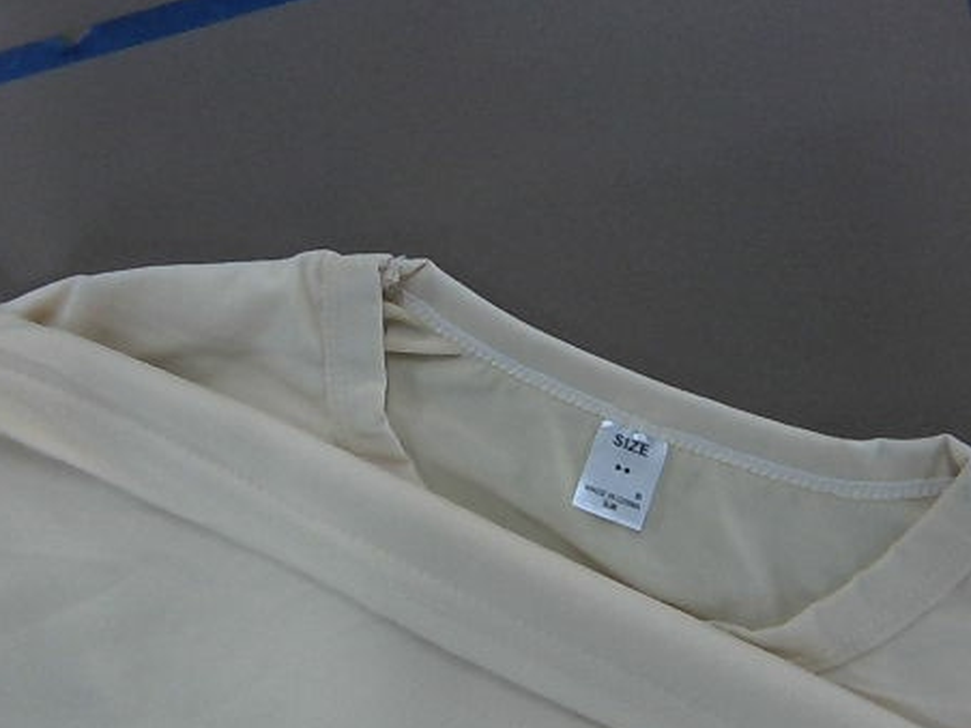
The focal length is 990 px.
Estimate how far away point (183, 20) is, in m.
0.30
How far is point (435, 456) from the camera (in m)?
0.29
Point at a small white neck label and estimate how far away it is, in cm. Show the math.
Pixel: (624, 464)
Edge pixels: (604, 518), (637, 432)
Span in pixels = sqrt((637 - 604)^2 + (518 - 432)^2) = 92 px
Actual span: about 2.6 cm
Distance from the camera = focal length * actual span / span in pixels = 990 * 2.6 / 92 = 28.0 cm
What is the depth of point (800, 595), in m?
0.28
